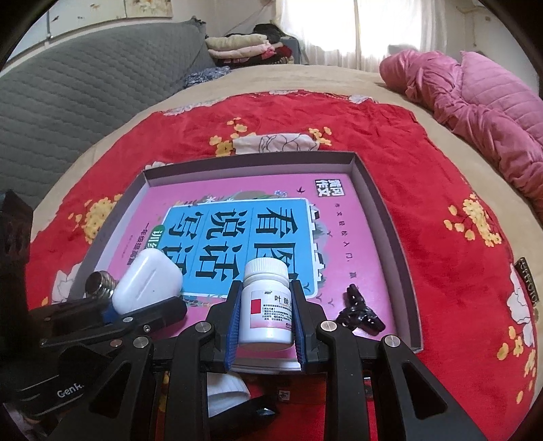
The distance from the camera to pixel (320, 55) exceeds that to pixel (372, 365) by 68in.
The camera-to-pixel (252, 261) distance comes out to 5in.
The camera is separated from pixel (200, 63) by 44in.
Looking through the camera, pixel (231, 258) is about 7in away.
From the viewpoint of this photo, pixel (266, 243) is 8in away.
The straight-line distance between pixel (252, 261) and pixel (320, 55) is 111in.
